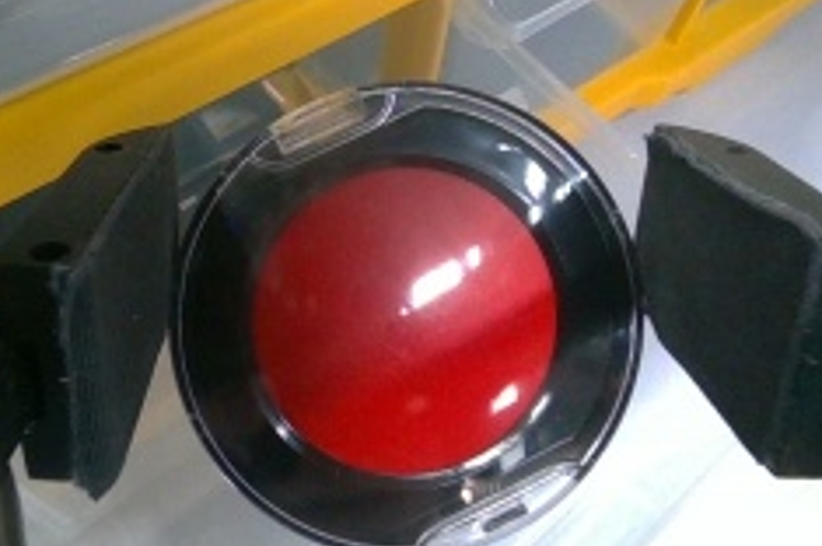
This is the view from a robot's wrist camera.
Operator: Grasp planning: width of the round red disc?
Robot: 1.4 in
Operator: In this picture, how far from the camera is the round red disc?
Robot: 3.5 in
